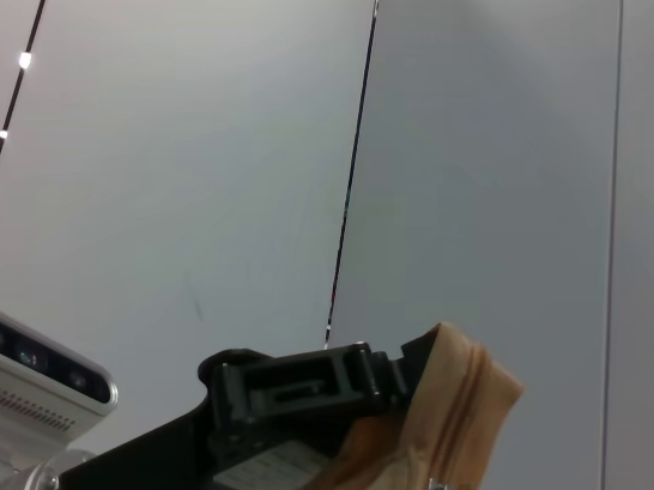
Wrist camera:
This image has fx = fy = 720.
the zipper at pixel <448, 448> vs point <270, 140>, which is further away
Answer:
point <270, 140>
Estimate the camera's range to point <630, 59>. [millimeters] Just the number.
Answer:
606
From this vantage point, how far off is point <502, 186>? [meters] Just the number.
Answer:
0.698
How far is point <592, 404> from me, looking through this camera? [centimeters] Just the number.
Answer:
54.4
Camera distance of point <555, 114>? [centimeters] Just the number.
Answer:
66.4
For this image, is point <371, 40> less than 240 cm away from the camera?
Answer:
Yes
